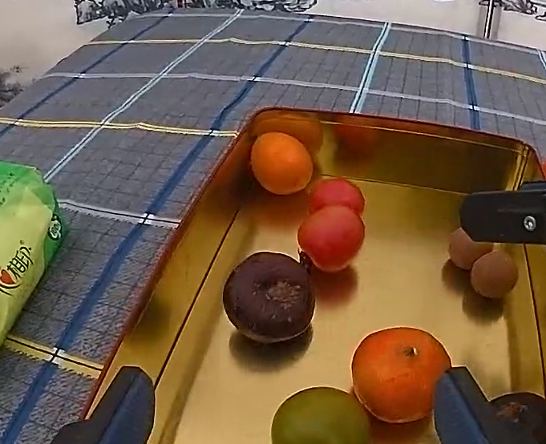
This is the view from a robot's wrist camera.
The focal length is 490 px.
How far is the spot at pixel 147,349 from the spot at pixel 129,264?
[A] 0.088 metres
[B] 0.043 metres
[A]
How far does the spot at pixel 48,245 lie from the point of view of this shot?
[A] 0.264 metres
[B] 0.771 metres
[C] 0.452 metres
[A]
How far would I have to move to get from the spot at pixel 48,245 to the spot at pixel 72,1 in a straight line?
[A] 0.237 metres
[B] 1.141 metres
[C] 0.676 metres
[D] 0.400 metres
[C]
